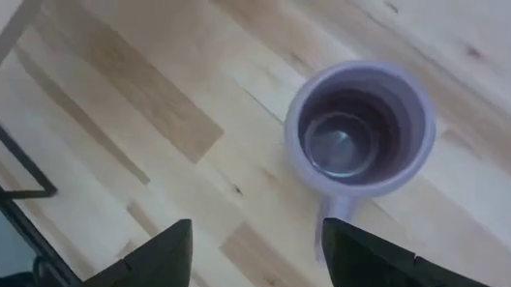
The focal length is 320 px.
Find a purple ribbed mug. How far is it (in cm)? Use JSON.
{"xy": [360, 121], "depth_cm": 27.9}
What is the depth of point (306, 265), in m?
0.292
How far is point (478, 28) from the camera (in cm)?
26.0
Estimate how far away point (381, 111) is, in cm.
23.1
